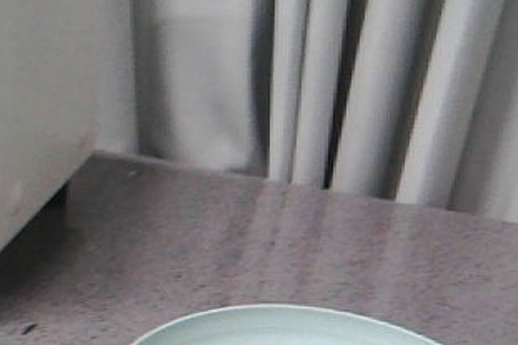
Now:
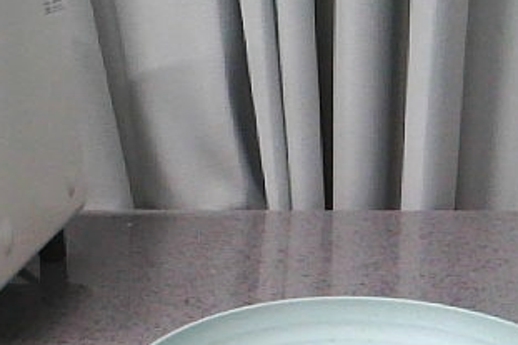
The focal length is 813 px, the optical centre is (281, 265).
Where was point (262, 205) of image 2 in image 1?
[263, 172]
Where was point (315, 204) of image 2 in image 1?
[315, 179]
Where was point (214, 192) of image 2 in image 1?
[218, 149]
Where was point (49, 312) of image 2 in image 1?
[45, 266]
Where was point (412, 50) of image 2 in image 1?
[436, 46]
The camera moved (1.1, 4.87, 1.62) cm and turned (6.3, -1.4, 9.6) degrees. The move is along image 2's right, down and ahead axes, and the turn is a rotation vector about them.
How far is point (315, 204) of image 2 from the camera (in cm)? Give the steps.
Same point in image 1: (315, 179)
Lens distortion: small
Without the rotation = (315, 179) rotated by (-6.3, 1.4, -9.6) degrees = (327, 262)
Shift in y = 262 - 204 = 58 px
Pixels from centre = 262 - 265 = -3 px
Depth = (focal length × move down - pixels from centre × move ahead) / shift = (813 × 4.87 - (-3) × 1.62) / 58 = (3959.31 - (-4.86)) / 58 = 3964.17 / 58 = 68.3 cm
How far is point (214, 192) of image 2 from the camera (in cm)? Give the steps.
Same point in image 1: (218, 149)
Lens distortion: small
Without the rotation = (218, 149) rotated by (-6.3, 1.4, -9.6) degrees = (228, 249)
Shift in y = 249 - 192 = 57 px
Pixels from centre = 249 - 265 = -16 px
Depth = (focal length × move down - pixels from centre × move ahead) / shift = (813 × 4.87 - (-16) × 1.62) / 57 = (3959.31 - (-25.92)) / 57 = 3985.23 / 57 = 69.9 cm
